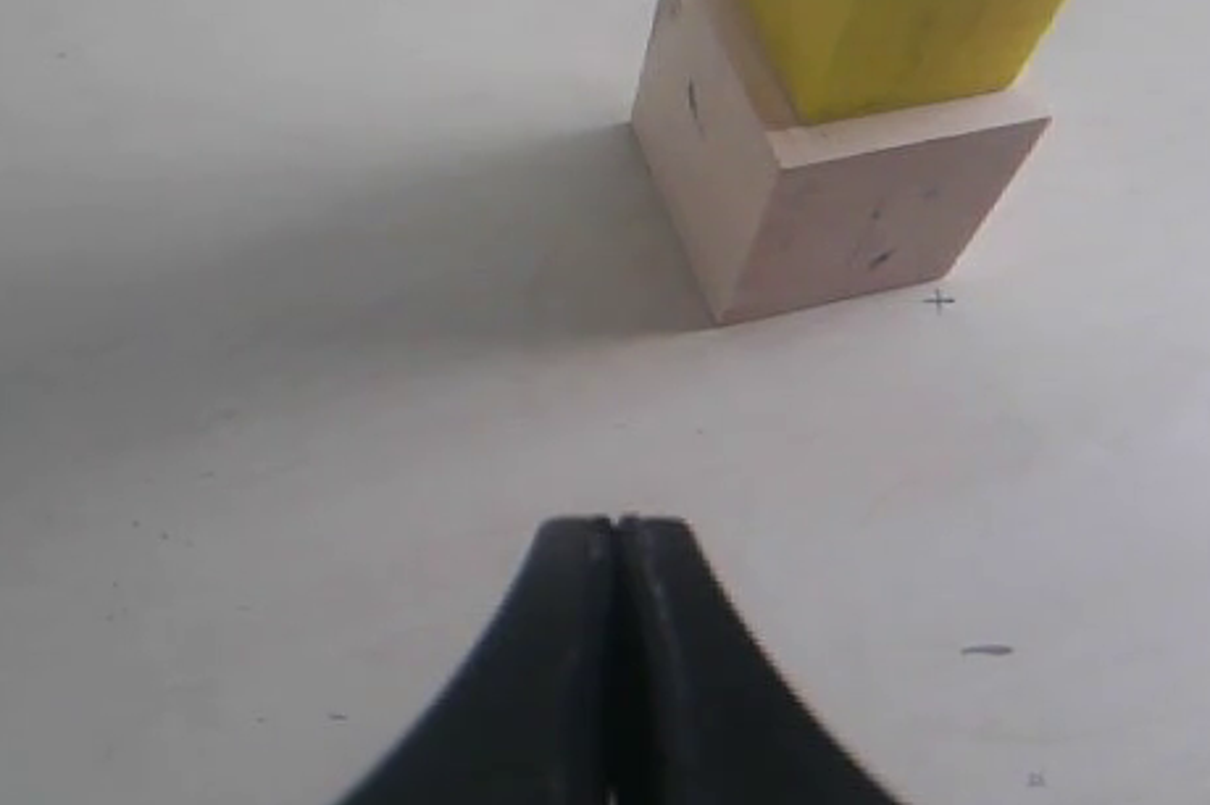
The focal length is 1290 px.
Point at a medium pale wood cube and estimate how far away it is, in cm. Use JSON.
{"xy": [795, 217], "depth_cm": 33.5}
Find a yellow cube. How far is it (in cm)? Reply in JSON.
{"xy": [885, 11], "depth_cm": 29.3}
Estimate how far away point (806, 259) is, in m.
0.36
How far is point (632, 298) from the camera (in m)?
0.38
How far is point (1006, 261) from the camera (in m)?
0.41
